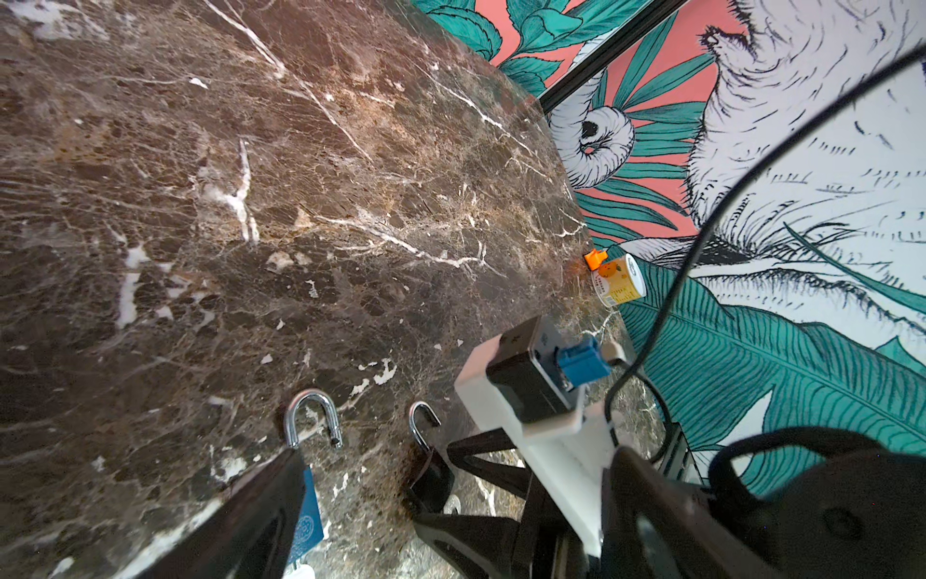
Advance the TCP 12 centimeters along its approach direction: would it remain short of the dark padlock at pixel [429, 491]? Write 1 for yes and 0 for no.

0

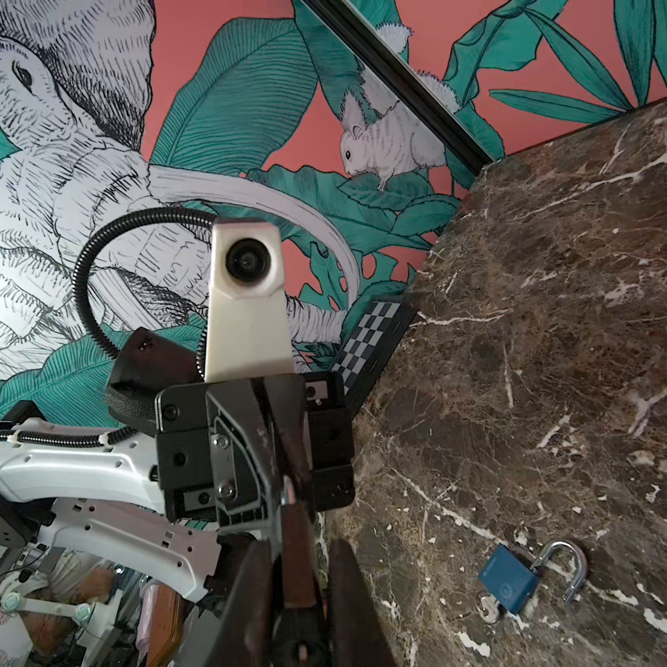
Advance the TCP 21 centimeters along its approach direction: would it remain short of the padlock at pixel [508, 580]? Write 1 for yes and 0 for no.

0

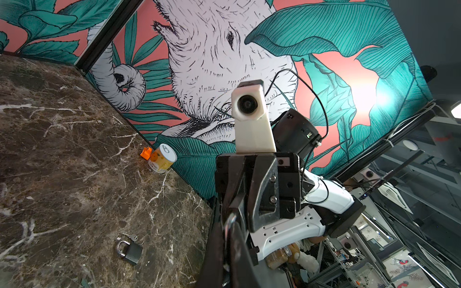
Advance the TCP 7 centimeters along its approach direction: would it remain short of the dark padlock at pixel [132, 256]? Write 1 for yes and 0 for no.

1

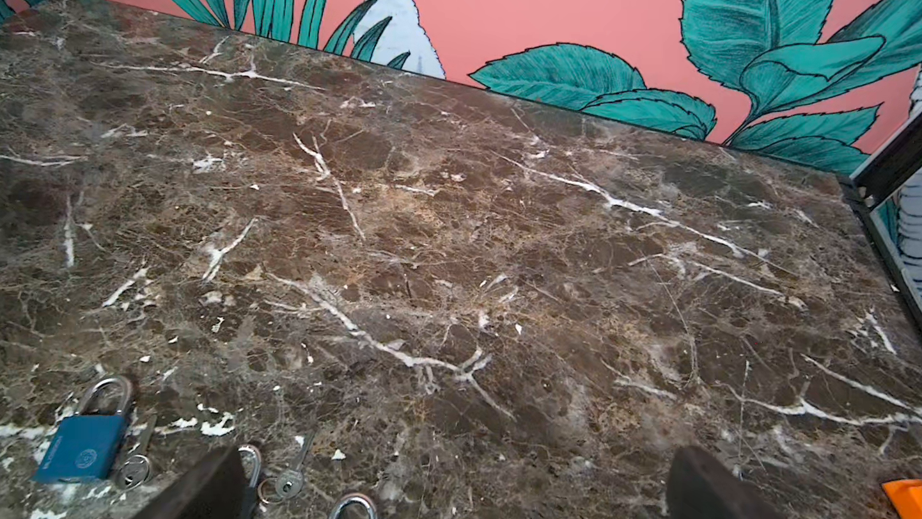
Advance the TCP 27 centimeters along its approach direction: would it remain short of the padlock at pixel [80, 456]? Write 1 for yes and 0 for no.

0

